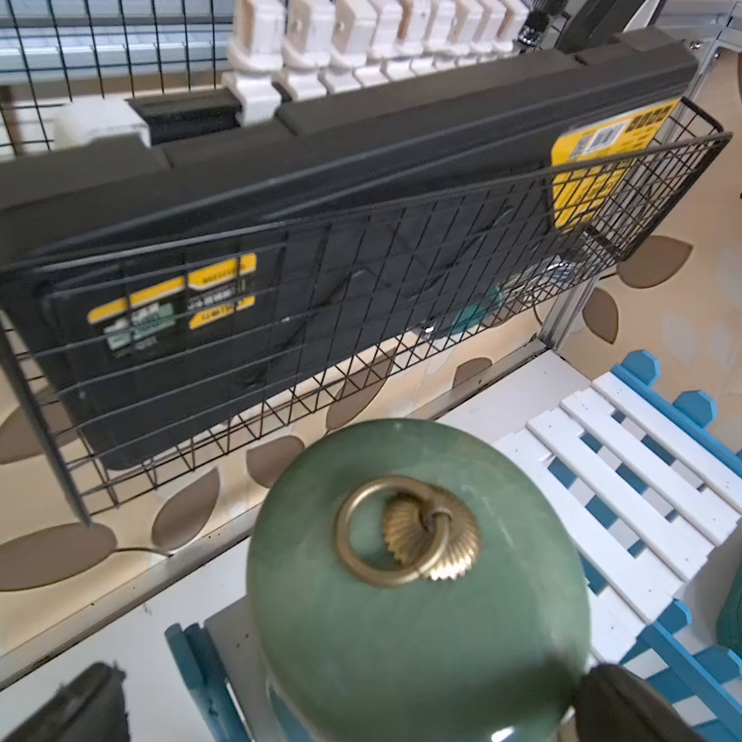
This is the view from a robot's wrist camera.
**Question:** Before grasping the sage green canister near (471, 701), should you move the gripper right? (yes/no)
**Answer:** yes

